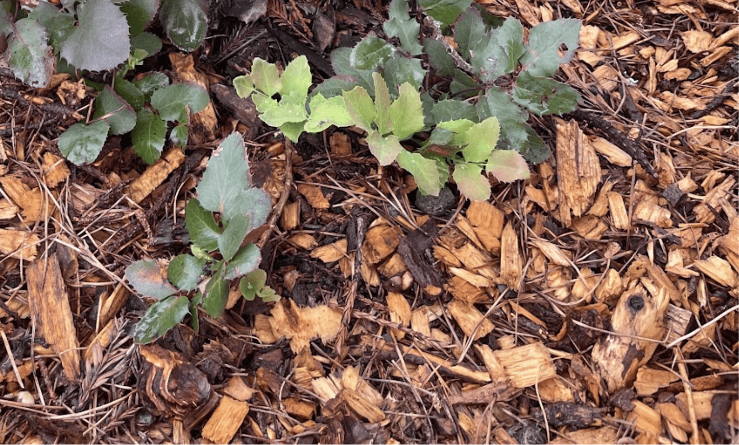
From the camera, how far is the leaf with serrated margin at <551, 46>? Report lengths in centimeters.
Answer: 46.3
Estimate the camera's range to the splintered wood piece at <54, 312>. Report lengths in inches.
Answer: 18.1
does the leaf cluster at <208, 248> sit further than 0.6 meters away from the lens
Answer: Nope.
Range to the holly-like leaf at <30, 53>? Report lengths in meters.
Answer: 0.463
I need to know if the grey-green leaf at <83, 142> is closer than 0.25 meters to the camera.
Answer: Nope.
